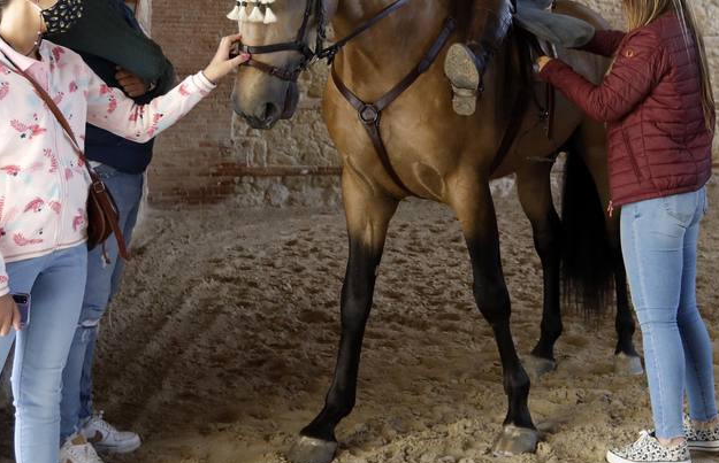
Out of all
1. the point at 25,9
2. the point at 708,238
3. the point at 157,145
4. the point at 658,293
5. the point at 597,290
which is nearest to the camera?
the point at 25,9

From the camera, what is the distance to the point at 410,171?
3.02m

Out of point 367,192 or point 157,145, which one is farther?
point 157,145

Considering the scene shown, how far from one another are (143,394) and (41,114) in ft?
5.85

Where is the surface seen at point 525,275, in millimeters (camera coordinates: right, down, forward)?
(1056, 268, 5825)

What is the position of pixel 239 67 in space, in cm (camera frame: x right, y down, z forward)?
(-33, -45, 245)

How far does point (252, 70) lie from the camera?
2.41 metres

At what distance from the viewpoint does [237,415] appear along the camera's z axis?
3405 millimetres

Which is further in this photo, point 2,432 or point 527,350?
point 527,350

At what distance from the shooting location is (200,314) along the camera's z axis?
482cm

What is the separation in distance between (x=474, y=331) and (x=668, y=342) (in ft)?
6.04

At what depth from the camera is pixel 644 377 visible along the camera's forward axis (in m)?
3.89

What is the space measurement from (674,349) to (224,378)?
184cm

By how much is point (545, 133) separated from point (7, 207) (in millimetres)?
2209

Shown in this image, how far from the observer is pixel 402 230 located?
7.02 m

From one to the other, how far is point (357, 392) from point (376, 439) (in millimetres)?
440

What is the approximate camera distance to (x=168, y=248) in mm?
6723

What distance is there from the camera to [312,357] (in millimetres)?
4147

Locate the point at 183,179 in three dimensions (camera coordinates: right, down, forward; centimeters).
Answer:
(-163, -49, 845)

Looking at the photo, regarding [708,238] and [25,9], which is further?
[708,238]

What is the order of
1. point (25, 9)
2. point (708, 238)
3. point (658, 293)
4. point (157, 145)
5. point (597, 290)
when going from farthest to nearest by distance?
point (157, 145)
point (708, 238)
point (597, 290)
point (658, 293)
point (25, 9)

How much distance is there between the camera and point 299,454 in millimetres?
2965

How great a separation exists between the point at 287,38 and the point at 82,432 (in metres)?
1.38
